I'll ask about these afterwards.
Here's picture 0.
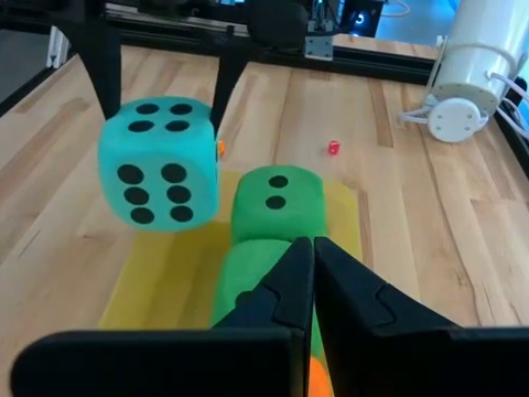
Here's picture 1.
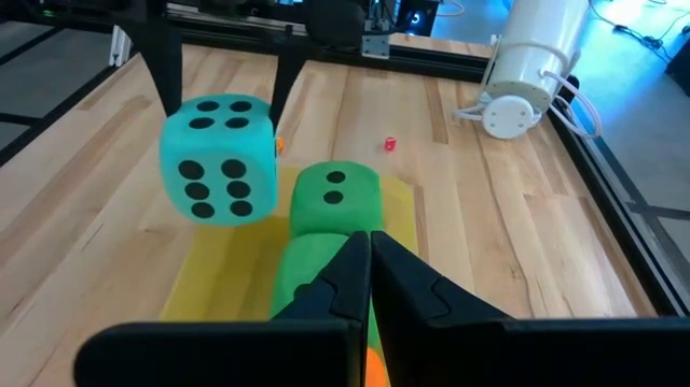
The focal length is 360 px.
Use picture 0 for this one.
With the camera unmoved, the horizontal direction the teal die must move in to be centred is right.
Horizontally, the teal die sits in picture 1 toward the left.
